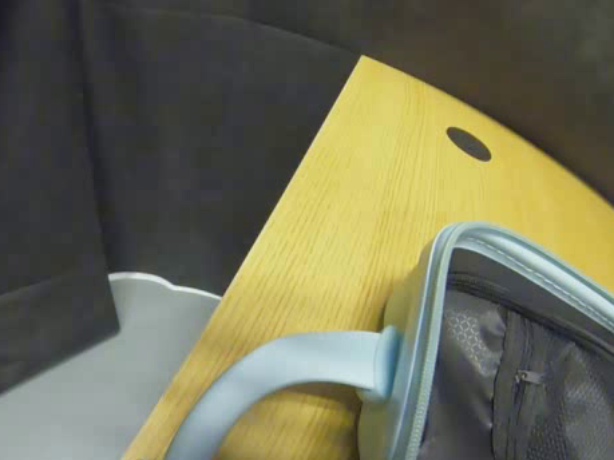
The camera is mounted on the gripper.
A string stretched from the point at (488, 269) to the point at (113, 139) would measure 21.9 in.
Measured from the camera, the farther of the point at (44, 114) and the point at (488, 269) is the point at (44, 114).
Between the point at (377, 181) and the point at (147, 179), the nearer to the camera turns out to be the point at (377, 181).
